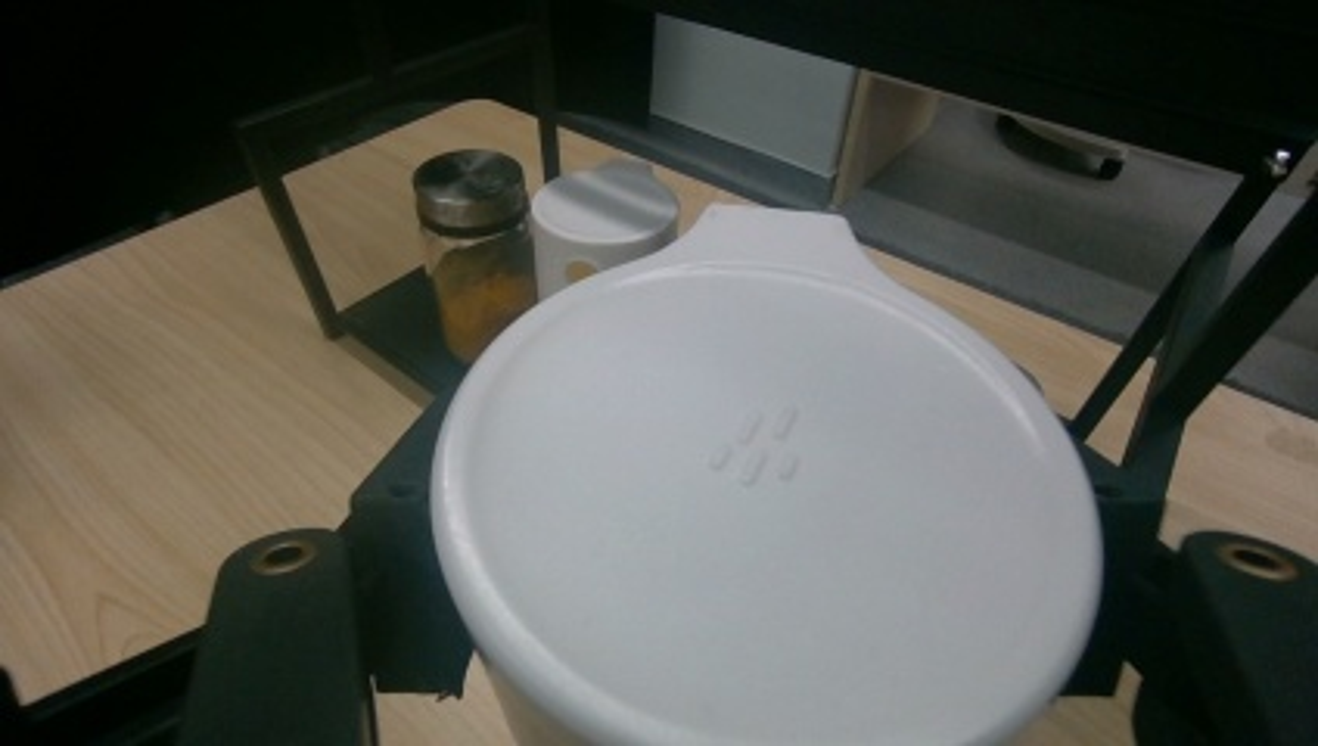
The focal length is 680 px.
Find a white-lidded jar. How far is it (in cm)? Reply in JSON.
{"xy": [769, 480], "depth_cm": 7.2}
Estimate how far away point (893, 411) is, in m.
0.079
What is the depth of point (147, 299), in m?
0.488
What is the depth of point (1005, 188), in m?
1.816
